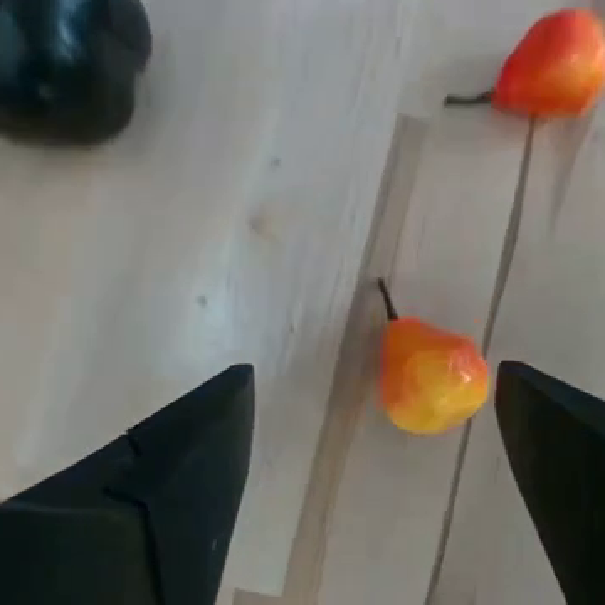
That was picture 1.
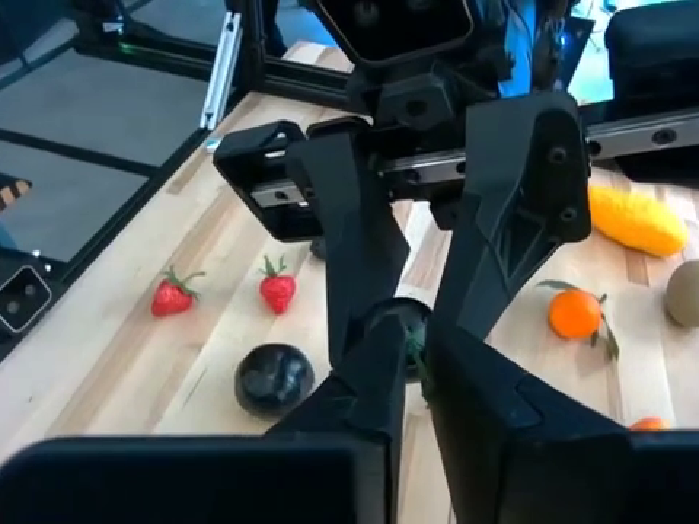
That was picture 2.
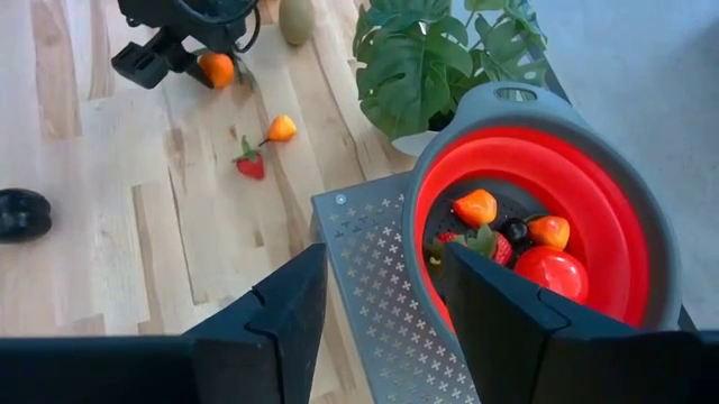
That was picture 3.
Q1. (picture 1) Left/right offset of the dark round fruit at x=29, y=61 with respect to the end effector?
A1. 8.5cm to the left, more or less.

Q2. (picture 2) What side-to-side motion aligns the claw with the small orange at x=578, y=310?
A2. About 16.6cm to the right.

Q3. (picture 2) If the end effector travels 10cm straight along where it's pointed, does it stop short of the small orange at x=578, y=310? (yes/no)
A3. yes

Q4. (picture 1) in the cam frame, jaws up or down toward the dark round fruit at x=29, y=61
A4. Should be up.

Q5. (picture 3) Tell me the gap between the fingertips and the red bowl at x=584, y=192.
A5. 25.8cm from the fingertips.

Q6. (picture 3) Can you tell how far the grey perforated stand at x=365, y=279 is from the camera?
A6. Around 29.7cm.

